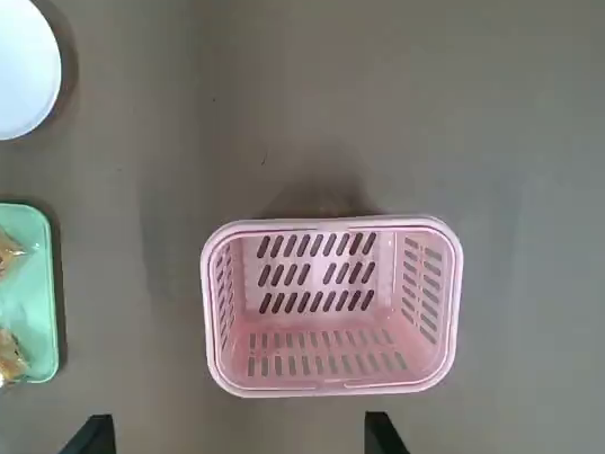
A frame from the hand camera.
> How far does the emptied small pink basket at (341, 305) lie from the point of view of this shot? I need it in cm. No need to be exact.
Estimated at 62 centimetres.
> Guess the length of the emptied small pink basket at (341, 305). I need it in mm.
Best guess, 272 millimetres.
